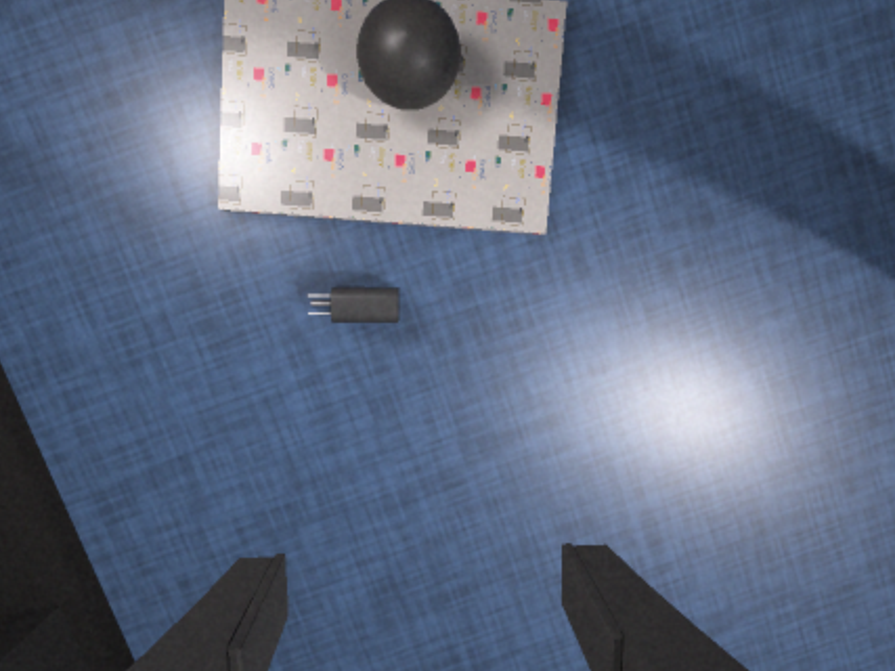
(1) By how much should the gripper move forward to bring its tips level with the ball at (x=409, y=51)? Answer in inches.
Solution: 8.8 inches
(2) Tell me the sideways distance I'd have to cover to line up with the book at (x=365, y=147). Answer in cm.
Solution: 3.8 centimeters left
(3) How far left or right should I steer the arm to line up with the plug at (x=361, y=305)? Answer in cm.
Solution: 4.0 centimeters left
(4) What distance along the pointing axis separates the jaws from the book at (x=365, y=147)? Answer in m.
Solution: 0.288 meters
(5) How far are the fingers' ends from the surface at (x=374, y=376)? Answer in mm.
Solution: 303 millimeters
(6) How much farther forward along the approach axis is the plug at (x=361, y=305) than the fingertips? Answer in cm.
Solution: 26.3 centimeters
